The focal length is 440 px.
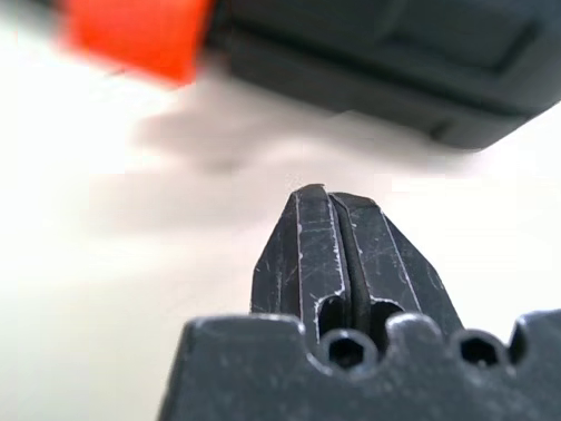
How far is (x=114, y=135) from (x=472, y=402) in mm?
112

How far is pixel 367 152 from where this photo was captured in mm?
137

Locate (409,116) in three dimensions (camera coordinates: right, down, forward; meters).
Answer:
(0.041, -0.030, 0.136)

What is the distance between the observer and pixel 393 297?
0.202 feet

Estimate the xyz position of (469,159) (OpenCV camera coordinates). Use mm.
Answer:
(63, -17, 144)

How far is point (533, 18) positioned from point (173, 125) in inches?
3.85

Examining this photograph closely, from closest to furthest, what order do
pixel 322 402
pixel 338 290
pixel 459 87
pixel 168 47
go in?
pixel 322 402 → pixel 338 290 → pixel 168 47 → pixel 459 87

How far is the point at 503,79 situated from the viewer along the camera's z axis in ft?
0.38

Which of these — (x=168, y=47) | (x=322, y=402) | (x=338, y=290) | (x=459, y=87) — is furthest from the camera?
(x=459, y=87)

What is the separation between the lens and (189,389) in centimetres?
4.3

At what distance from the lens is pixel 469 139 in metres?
0.14

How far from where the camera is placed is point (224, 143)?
0.424 feet

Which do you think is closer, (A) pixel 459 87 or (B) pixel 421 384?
(B) pixel 421 384

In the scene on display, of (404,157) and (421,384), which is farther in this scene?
(404,157)

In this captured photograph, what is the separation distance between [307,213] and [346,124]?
0.07 meters

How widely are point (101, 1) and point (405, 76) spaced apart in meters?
0.08

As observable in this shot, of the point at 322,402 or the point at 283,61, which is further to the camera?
the point at 283,61

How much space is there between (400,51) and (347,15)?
17 mm

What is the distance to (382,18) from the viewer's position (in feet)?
0.35

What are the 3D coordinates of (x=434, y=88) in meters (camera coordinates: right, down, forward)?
(0.045, -0.036, 0.125)

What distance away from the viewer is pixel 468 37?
0.350 ft

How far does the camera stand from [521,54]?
107 millimetres
